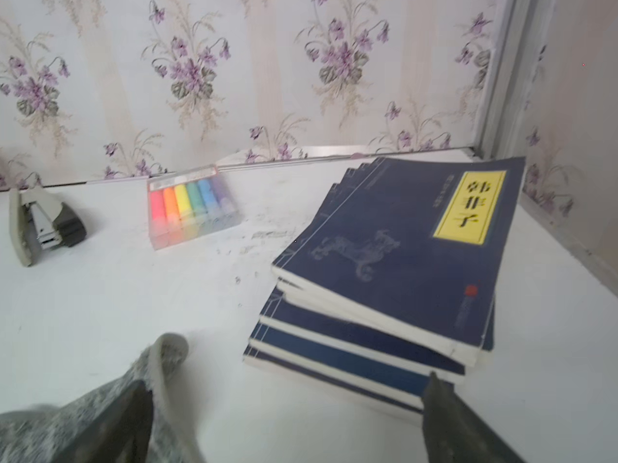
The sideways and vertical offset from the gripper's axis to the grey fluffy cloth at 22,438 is 15.7 cm to the left and 11.7 cm down.
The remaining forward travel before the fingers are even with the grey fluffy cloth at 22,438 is 5.7 cm.
